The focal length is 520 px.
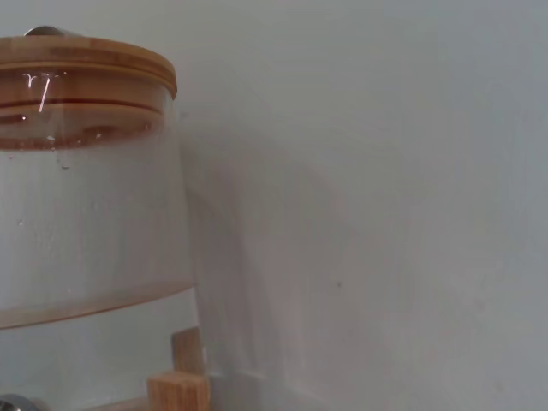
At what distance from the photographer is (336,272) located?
0.38 meters

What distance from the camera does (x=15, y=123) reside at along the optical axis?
26.3cm

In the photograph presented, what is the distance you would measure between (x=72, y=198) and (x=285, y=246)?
164 mm

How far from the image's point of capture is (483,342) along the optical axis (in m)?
0.34

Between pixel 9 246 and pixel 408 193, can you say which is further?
pixel 408 193

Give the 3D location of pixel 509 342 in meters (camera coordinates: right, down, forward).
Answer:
(0.148, 0.088, 0.339)

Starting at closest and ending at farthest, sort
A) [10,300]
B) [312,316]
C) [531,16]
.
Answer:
[10,300] < [531,16] < [312,316]

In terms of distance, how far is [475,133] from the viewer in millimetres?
339

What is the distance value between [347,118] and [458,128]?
75mm

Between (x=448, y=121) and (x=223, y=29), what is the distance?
18.0 cm

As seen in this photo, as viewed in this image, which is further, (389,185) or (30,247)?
(389,185)

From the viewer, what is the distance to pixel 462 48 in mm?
340

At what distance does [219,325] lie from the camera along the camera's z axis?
40.9cm

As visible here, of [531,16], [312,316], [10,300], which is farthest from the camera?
[312,316]

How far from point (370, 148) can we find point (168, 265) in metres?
0.16

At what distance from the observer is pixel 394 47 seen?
13.94 inches

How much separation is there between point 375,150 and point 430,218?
6.0cm

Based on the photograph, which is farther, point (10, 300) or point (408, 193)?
point (408, 193)

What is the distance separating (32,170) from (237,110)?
0.17m

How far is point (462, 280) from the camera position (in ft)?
1.14

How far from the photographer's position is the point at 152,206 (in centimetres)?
30.3

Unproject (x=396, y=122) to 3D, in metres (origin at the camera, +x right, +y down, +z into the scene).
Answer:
(0.080, -0.058, 0.355)

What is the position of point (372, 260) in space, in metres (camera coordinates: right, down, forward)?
(0.066, 0.037, 0.366)
